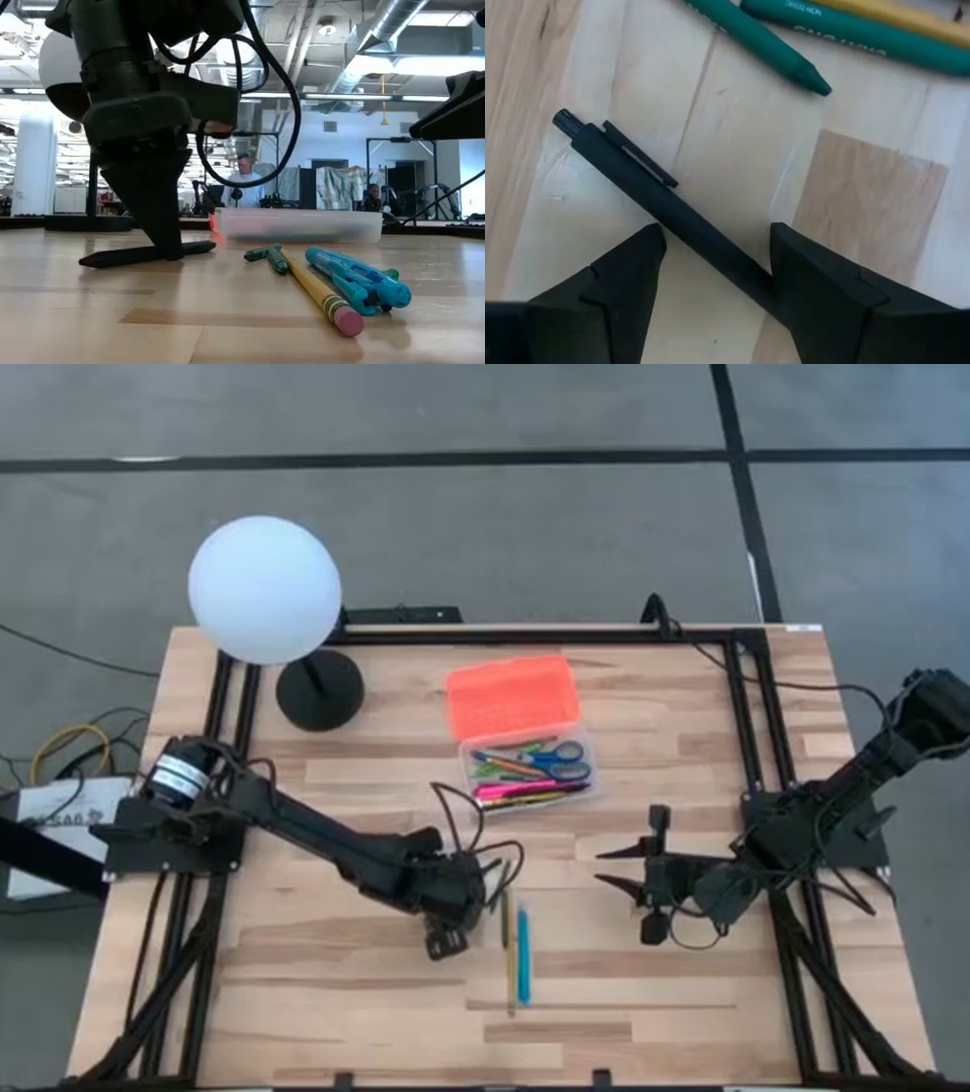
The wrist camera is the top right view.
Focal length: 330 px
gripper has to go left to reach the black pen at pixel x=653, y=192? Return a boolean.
True
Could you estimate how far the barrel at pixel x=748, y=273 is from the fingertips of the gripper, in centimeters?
2.0
